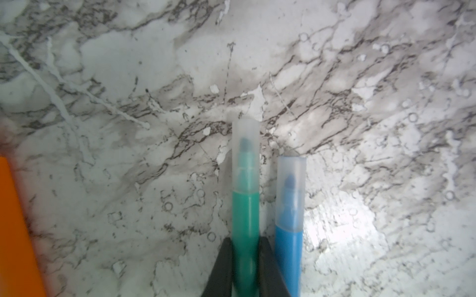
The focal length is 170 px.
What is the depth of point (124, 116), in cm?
9.2
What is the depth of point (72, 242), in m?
0.094
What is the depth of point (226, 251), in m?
0.080
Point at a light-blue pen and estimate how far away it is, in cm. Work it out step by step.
Pixel: (285, 192)
Edge pixels: (275, 226), (302, 227)
Size in the image = sqrt((302 - 275)^2 + (227 - 226)^2) = 27 px
Actual size: about 1.3 cm
Depth = focal length * actual size / size in the image = 170 * 1.3 / 27 = 8.2 cm
